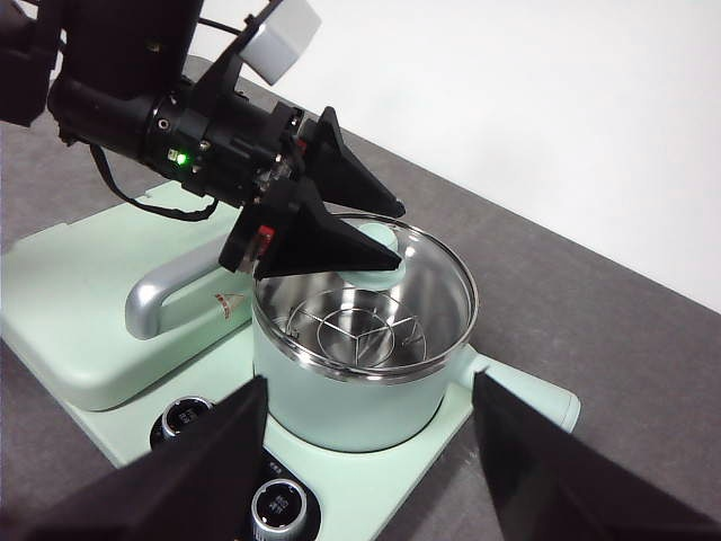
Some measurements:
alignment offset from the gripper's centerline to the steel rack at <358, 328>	left 0.009 m / down 0.122 m
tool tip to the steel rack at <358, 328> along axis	0.261 m
